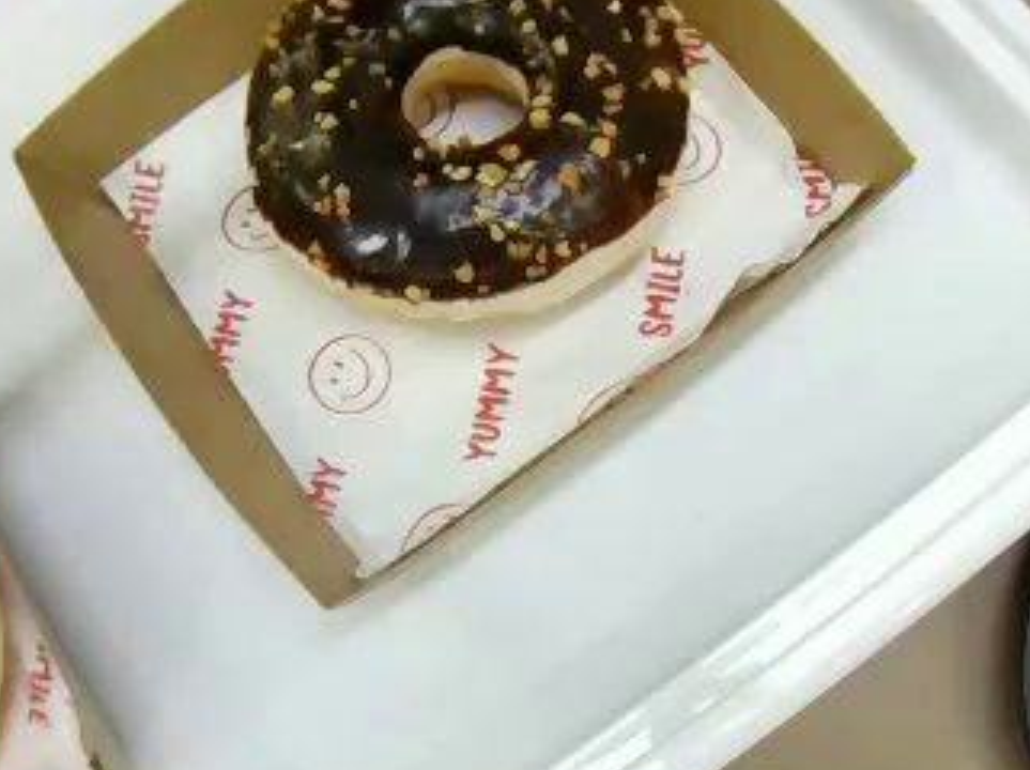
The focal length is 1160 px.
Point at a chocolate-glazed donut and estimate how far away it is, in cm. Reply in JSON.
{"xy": [444, 229], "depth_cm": 21.5}
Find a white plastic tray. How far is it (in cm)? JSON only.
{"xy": [665, 591], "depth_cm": 23.0}
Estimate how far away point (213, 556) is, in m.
0.251
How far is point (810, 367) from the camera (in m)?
0.230
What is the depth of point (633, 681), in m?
0.227
